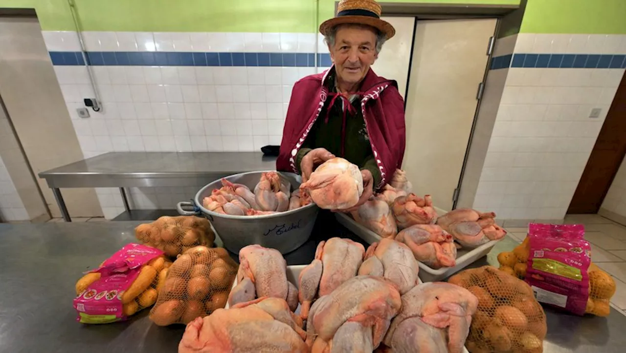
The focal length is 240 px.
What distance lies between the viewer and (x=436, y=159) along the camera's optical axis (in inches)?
113

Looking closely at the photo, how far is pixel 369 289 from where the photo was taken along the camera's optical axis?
1.56 ft

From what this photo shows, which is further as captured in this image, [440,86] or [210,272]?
[440,86]

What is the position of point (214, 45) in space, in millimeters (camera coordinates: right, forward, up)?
(-947, 2270, 1264)

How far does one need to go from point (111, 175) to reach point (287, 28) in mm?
2040

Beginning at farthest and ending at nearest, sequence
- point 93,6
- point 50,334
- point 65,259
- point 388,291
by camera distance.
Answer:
1. point 93,6
2. point 65,259
3. point 50,334
4. point 388,291

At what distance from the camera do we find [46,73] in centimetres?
249

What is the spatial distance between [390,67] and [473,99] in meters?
1.01

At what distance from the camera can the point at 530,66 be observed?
226cm

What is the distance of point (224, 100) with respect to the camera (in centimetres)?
245

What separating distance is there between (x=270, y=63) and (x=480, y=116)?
7.67 feet

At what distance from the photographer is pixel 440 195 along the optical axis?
9.95ft

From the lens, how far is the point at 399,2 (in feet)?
7.05

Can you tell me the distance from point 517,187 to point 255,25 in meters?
3.30

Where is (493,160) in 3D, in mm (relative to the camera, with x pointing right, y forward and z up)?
(1967, 2578, 176)

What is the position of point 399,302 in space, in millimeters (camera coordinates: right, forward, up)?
(174, 475, -255)

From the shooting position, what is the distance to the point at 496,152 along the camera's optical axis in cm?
254

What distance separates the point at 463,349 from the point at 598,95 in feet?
11.0

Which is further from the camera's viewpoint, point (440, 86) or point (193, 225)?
point (440, 86)

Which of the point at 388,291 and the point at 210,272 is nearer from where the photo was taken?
the point at 388,291

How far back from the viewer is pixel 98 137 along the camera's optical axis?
252cm

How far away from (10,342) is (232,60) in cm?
232

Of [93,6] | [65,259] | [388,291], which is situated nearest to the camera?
[388,291]
